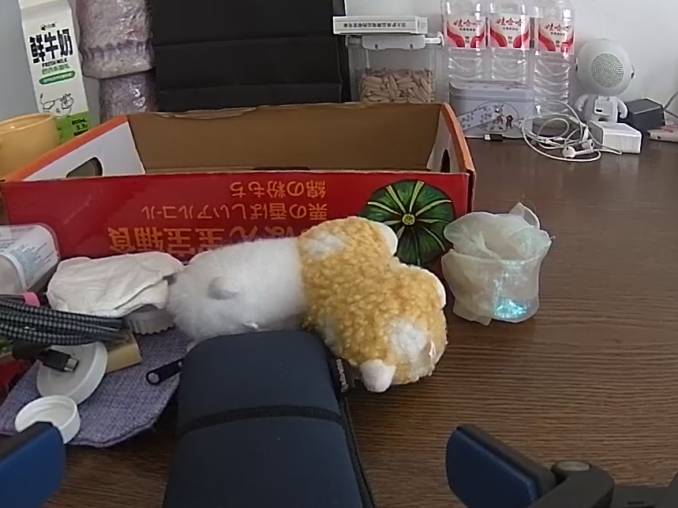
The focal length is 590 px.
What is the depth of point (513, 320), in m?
0.293
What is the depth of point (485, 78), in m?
0.709
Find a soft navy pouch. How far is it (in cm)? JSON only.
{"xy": [266, 498], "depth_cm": 18.1}
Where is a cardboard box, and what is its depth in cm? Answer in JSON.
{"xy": [178, 184], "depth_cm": 36.4}
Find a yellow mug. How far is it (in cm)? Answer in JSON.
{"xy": [12, 141], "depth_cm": 58.5}
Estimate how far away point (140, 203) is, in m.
0.376
